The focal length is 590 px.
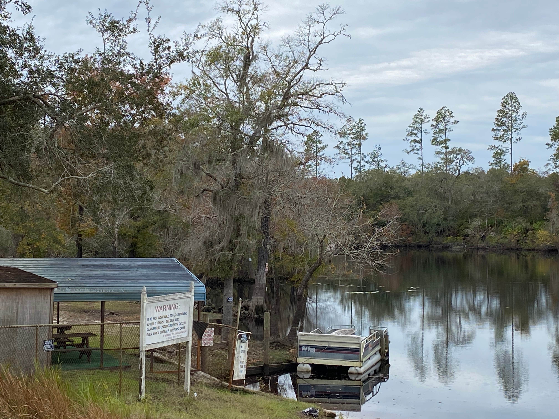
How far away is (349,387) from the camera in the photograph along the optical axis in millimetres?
17766

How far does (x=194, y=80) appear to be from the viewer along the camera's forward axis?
72.9 ft

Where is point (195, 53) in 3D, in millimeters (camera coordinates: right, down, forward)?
(-2950, -5511, 21000)

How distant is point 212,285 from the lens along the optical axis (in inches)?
1535

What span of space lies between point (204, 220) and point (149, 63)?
8.78m

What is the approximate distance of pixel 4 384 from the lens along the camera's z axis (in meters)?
8.24

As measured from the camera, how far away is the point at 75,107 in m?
14.6

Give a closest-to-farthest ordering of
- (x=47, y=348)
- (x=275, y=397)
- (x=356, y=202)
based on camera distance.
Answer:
(x=47, y=348)
(x=275, y=397)
(x=356, y=202)

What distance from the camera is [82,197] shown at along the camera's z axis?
16.1m

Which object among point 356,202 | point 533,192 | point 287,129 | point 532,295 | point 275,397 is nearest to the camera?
point 275,397

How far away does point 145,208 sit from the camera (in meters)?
16.0

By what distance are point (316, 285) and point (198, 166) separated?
22009 millimetres

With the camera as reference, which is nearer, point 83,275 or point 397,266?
point 83,275

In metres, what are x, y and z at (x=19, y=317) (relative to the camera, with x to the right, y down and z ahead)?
(-4.68, 1.94, 10.69)

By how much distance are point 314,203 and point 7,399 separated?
16427 millimetres

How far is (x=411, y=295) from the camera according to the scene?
120 feet

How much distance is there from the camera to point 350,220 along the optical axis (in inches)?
1206

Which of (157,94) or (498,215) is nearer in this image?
(157,94)

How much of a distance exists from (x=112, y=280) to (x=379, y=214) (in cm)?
1904

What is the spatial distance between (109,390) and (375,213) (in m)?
63.0

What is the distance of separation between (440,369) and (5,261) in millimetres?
14356

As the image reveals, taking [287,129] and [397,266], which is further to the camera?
[397,266]

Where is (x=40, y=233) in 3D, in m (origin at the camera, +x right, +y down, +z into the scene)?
(-11.13, 1.11, 27.72)
